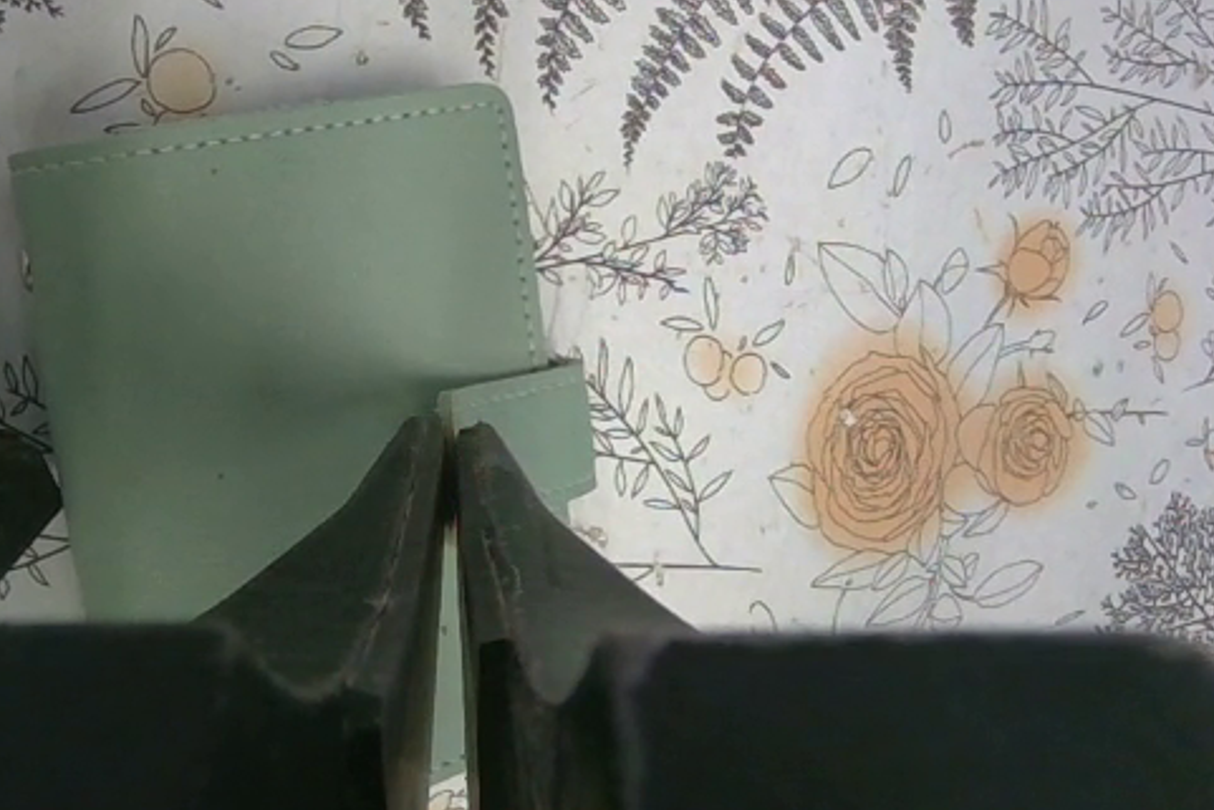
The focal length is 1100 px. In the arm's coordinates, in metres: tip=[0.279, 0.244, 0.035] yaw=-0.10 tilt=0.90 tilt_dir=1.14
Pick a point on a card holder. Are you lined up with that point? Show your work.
Card holder: pixel (258, 278)
Going straight down, the gripper lands at: (378, 420)
Offset right in the image ≈ -0.023 m
Offset up in the image ≈ 0.023 m
Image right, in the arm's axes = (cos(yaw), sin(yaw)) = (cos(-0.10), sin(-0.10)) = (0.995, -0.100)
Image up, in the arm's axes = (-sin(yaw), cos(yaw)) = (0.100, 0.995)
Move = offset right * image right + offset up * image up = -0.023 * (0.995, -0.100) + 0.023 * (0.100, 0.995) = (-0.021, 0.025) m
Goal = tip + move = (0.279, 0.244) + (-0.021, 0.025) = (0.258, 0.269) m
Distance to move = sqrt((-0.021)^2 + 0.025^2) = 0.033 m
Lined up (within 0.02 m)? 0.033 >= 0.02, so no
